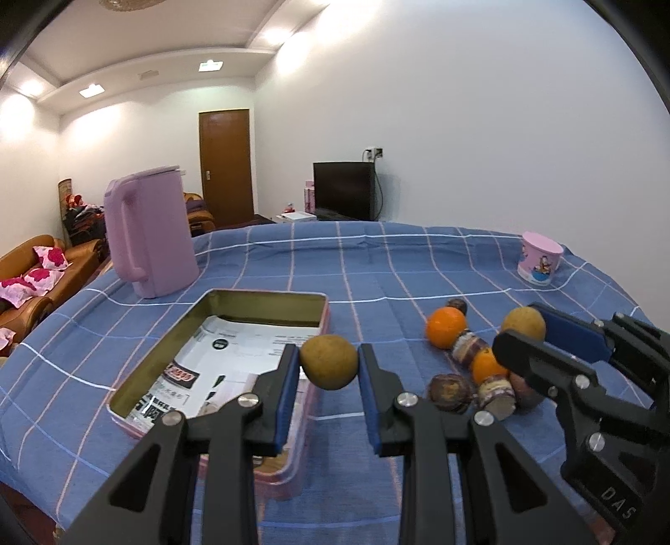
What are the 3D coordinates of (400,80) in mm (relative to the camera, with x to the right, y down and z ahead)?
(475, -1347, 1219)

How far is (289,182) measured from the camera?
118.73 inches

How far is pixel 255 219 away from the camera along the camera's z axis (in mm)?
4375

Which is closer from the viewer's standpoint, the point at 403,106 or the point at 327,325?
the point at 327,325

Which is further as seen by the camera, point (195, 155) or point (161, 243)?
point (195, 155)

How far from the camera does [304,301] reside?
11.12 inches

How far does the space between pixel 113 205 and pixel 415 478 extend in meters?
0.41

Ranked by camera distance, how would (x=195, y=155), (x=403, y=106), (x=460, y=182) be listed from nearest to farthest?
(x=460, y=182)
(x=403, y=106)
(x=195, y=155)

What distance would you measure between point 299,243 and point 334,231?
7.4 cm

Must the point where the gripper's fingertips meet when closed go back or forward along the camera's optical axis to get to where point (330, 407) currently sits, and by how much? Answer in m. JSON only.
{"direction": "forward", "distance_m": 0.067}

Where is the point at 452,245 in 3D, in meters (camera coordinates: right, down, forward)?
(0.256, -0.086, 0.479)

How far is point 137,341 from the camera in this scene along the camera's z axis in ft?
0.84

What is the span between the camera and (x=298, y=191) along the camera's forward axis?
2.88 meters

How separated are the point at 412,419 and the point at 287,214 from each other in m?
2.44

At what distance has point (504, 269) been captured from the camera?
0.46 m

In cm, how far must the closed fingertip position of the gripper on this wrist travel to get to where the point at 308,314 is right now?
16.2

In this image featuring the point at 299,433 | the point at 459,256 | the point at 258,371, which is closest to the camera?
the point at 299,433

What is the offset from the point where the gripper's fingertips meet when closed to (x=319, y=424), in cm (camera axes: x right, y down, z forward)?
(-0.6, 7.4, 5.2)

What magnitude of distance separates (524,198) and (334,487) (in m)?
1.29

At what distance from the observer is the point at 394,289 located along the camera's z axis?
1.263 feet

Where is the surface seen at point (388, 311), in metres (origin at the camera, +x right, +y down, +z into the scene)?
(0.080, 0.033, 0.328)

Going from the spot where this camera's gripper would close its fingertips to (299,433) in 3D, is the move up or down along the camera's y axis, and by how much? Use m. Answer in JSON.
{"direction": "down", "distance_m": 0.053}

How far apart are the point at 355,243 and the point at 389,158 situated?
1399mm

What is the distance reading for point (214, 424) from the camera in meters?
0.07

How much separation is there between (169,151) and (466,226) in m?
4.20

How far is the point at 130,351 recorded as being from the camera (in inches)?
9.40

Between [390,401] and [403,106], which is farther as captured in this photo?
[403,106]
